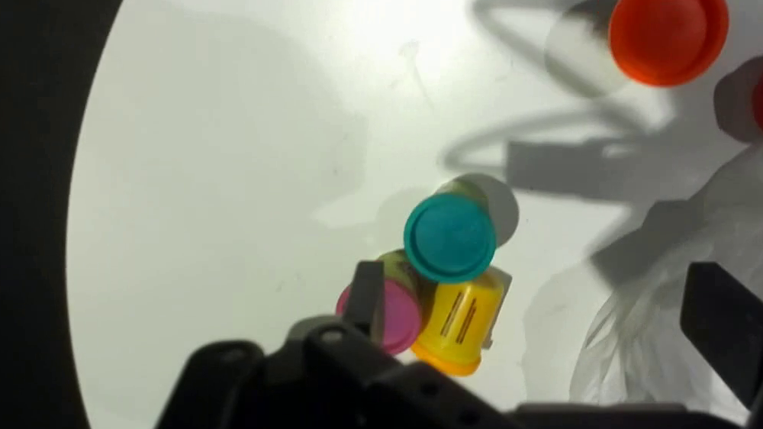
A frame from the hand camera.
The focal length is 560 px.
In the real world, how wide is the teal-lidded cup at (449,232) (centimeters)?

Approx. 5.0cm.

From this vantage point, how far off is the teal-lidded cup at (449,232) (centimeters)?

Approx. 30.9cm.

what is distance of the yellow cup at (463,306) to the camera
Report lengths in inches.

Approx. 13.1in.

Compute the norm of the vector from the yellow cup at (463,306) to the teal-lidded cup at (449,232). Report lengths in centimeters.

Approx. 5.2cm.

